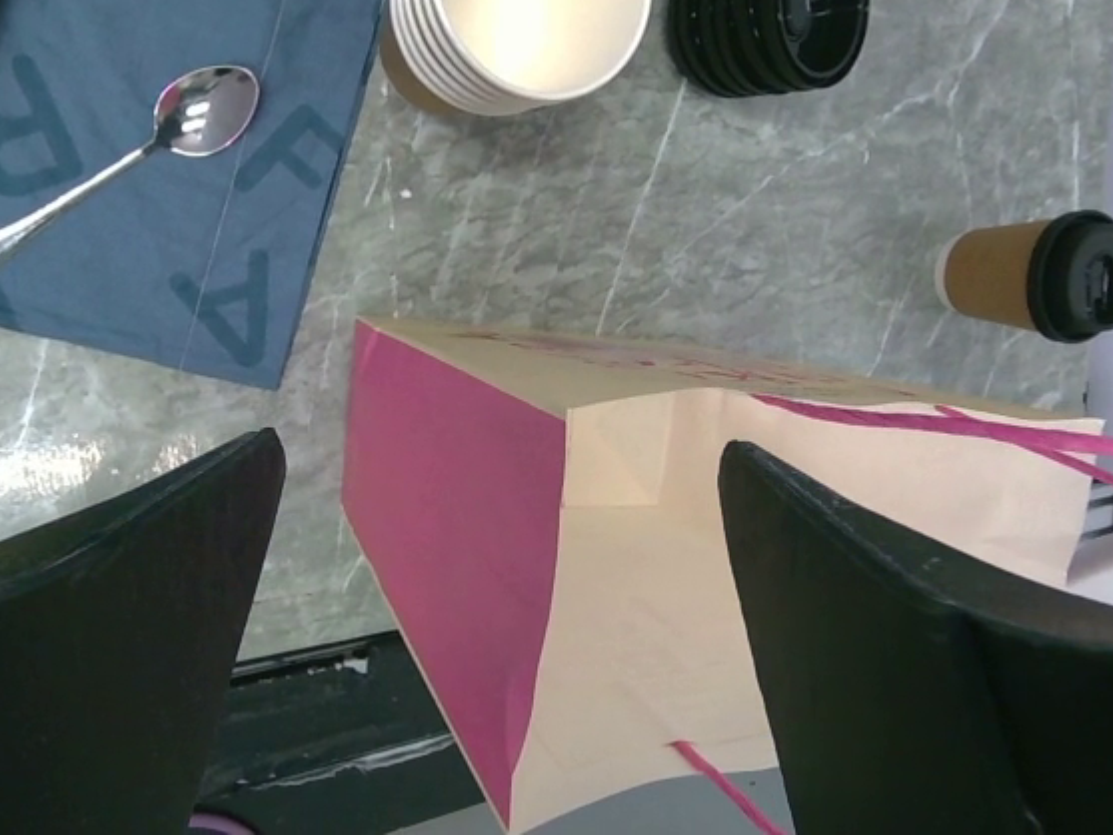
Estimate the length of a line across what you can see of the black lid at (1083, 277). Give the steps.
True span ≈ 8.4 cm
Edges: (1076, 341), (1091, 212)
Apparent span = √((1091 - 1076)² + (341 - 212)²) = 130 px
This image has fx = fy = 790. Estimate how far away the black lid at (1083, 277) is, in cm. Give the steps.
Depth = focal length · true span / apparent span = 790 · 8.4 / 130 = 51.0 cm
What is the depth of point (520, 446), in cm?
20.5
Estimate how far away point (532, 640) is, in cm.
19.4
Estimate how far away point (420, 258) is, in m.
0.440
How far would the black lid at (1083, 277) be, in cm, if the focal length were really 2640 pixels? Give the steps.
Depth = focal length · true span / apparent span = 2640 · 8.4 / 130 = 170.6 cm
